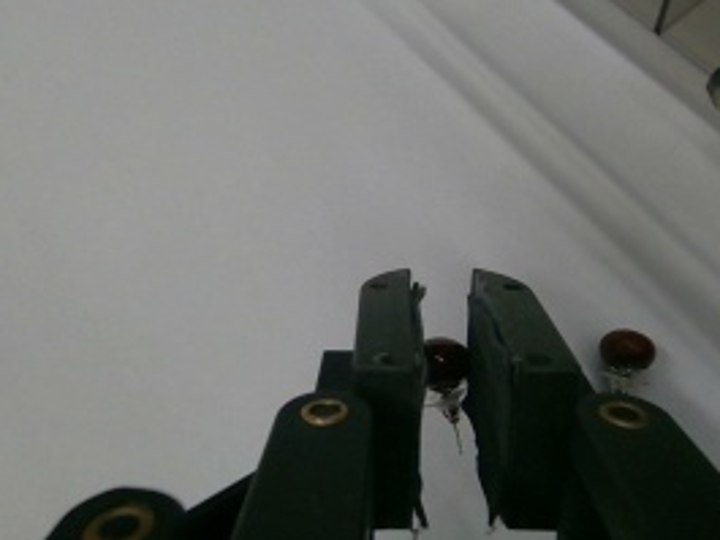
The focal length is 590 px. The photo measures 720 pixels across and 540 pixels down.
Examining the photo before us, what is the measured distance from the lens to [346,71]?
172 mm

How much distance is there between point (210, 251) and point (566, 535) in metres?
0.118

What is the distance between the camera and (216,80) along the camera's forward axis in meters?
0.183

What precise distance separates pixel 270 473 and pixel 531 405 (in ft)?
0.108

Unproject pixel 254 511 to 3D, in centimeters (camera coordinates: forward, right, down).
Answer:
(5.6, -1.0, 2.3)

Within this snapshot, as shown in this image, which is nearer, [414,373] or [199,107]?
[414,373]

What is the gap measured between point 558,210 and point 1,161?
6.76 inches

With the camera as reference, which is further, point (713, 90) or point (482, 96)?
point (482, 96)

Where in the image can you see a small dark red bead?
(446, 359)

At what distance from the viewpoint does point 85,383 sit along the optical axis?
15.8 centimetres

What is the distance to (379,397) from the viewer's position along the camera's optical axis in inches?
2.98

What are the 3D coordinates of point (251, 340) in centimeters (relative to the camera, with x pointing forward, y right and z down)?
(15.1, -2.7, 1.8)

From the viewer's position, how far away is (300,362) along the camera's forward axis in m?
0.146

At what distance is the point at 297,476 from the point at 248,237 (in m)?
0.108

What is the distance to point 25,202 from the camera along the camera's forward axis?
184 mm

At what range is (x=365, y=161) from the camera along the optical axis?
16.1 centimetres

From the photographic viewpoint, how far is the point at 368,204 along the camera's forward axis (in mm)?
156

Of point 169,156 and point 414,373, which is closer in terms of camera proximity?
point 414,373
